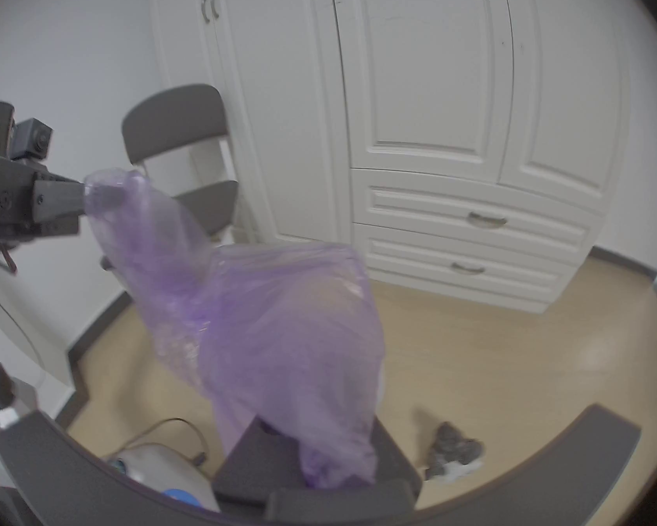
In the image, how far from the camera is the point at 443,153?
427mm

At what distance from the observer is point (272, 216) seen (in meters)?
0.794

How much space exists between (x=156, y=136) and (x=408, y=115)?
0.769 m

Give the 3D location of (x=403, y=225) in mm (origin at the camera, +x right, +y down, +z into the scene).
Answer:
(231, -112, 604)

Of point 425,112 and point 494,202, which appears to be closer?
point 425,112

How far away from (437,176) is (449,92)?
205 millimetres

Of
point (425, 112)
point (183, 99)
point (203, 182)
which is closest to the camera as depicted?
point (425, 112)

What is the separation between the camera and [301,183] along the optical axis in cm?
64.3

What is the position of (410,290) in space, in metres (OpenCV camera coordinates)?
(0.319, 0.107, 0.764)

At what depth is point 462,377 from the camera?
1.622 feet

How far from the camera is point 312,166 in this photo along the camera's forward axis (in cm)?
58.5

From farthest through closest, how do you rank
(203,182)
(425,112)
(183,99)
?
(203,182) → (183,99) → (425,112)

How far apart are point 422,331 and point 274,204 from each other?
0.699 meters

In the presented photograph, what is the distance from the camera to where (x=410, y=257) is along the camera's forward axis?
67.0cm

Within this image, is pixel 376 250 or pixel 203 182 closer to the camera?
pixel 376 250

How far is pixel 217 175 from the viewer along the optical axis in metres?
0.749

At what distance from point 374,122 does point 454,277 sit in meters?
0.550

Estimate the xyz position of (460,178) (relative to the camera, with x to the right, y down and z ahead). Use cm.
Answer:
(34.3, -20.9, 44.6)

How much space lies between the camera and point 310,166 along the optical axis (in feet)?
1.932

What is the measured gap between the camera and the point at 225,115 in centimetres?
52.9

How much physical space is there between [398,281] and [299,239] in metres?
0.429

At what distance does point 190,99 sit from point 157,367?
952 millimetres

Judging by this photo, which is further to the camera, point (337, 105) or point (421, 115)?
point (337, 105)
